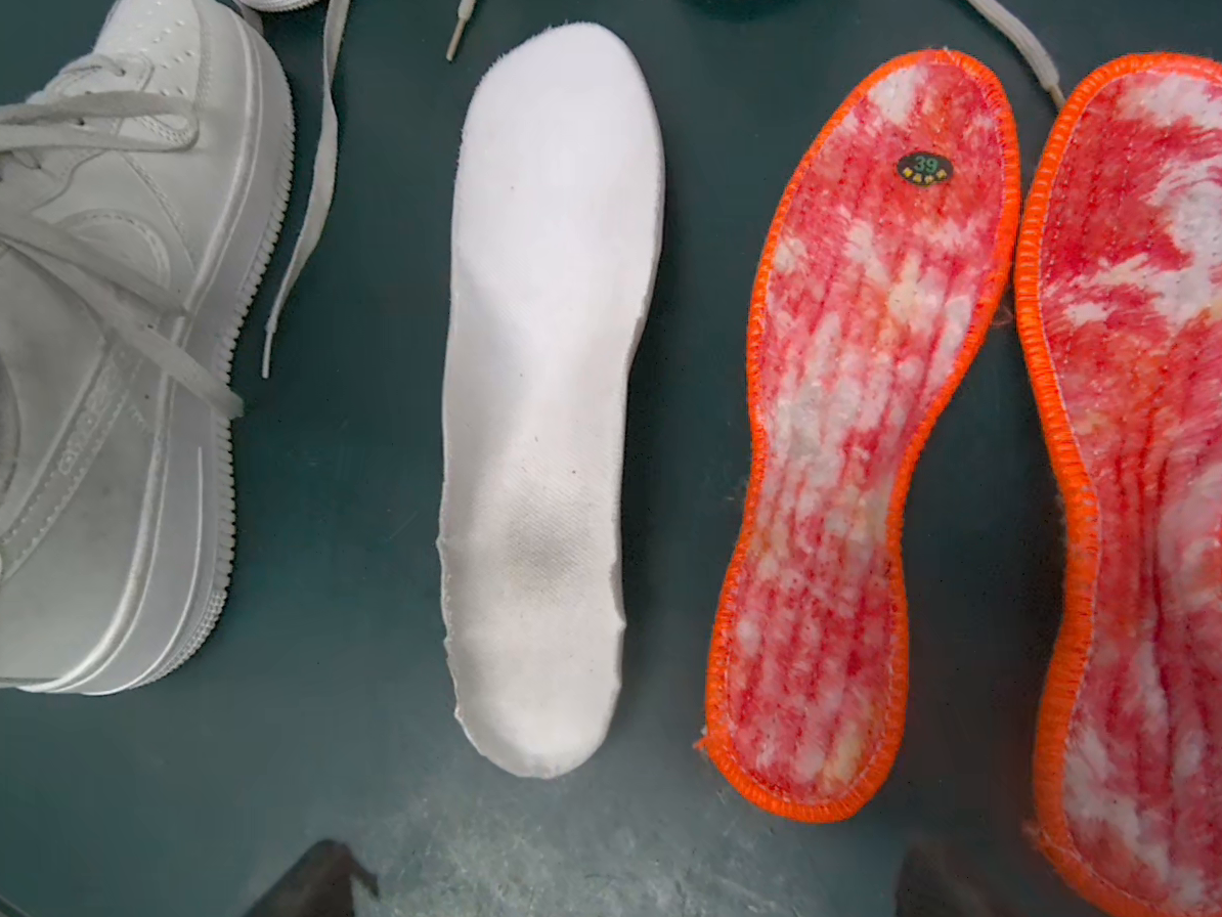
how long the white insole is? Around 10.3 in long.
